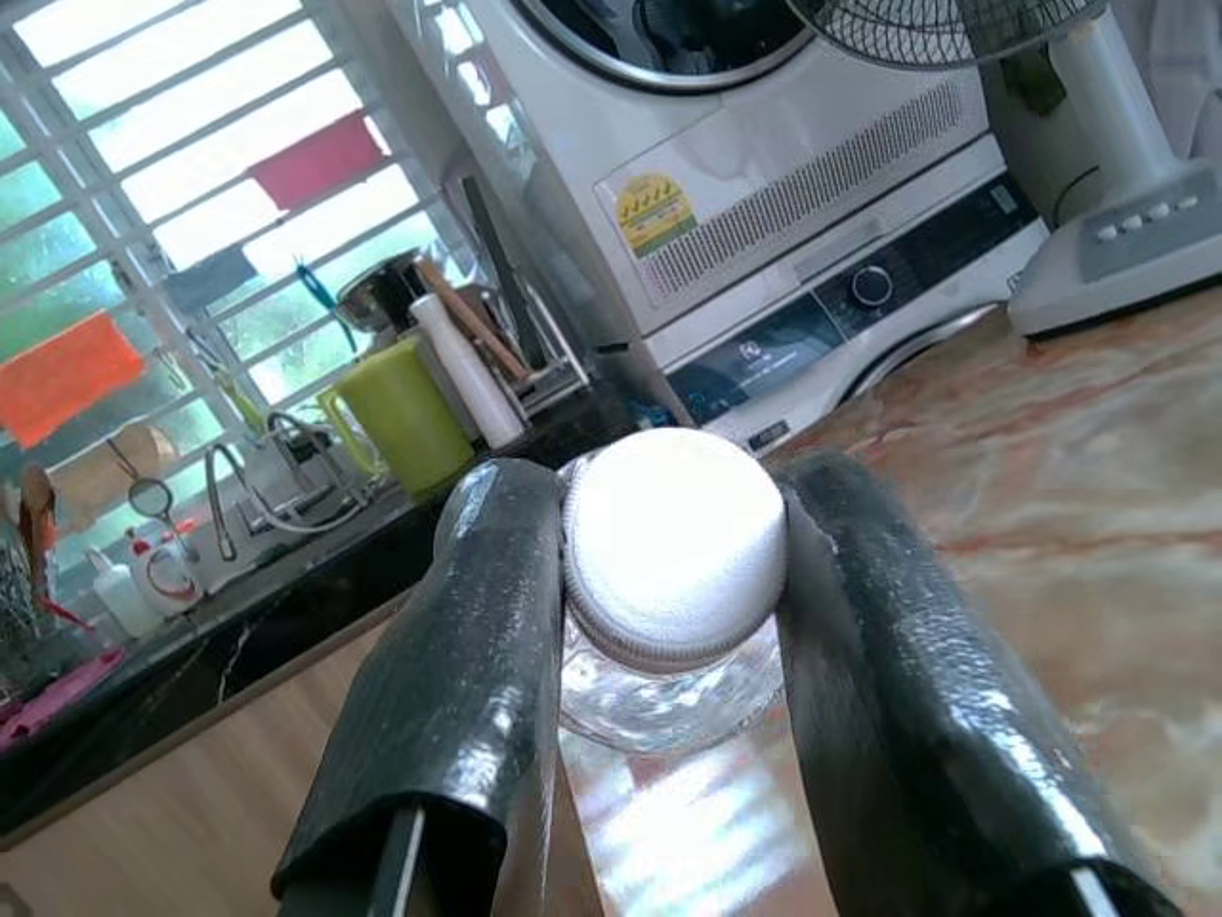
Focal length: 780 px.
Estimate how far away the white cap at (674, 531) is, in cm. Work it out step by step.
Real size ≈ 2.9 cm
Edge pixels: (674, 428), (674, 669)
Apparent size = 669 − 428 = 241 px
Depth = focal length × real size ÷ apparent size = 780 × 2.9 ÷ 241 = 9.4 cm
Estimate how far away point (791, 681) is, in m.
0.09
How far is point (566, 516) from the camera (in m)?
0.09
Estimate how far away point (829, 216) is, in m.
0.93
